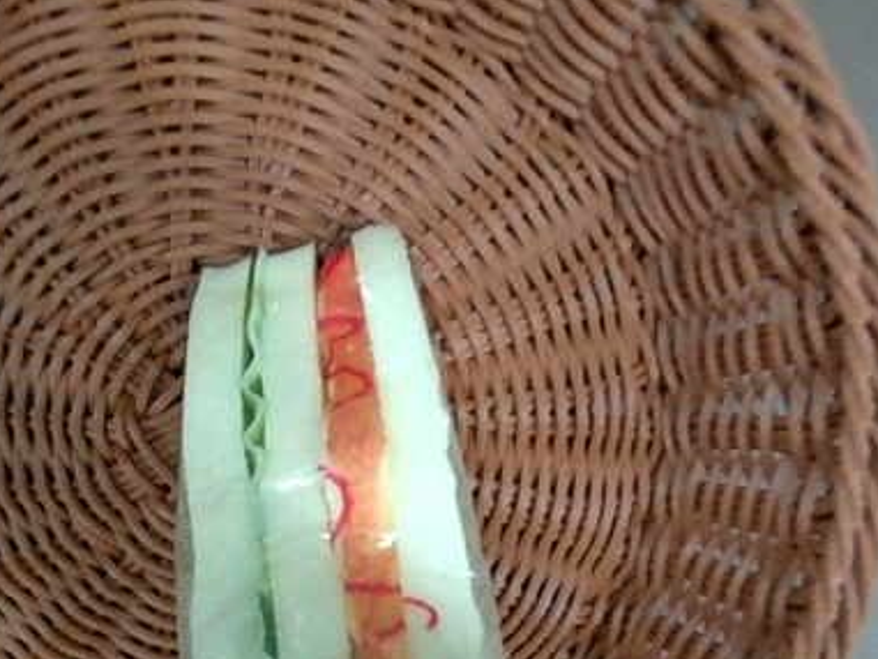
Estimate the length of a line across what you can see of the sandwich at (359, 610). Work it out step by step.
Physical size ≈ 5.4 cm
Opposite edges: (181, 622), (494, 601)
Size in pixels = sqrt((494 - 181)^2 + (622 - 601)^2) = 314 px
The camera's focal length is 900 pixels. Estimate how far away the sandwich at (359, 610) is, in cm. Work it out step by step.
Distance = focal length * physical size / size in pixels = 900 * 5.4 / 314 = 15.5 cm
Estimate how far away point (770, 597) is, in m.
0.20
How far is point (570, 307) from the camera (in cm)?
21.5
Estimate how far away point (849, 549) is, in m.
0.19
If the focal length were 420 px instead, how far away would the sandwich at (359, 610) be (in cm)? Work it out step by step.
Distance = focal length * physical size / size in pixels = 420 * 5.4 / 314 = 7.2 cm
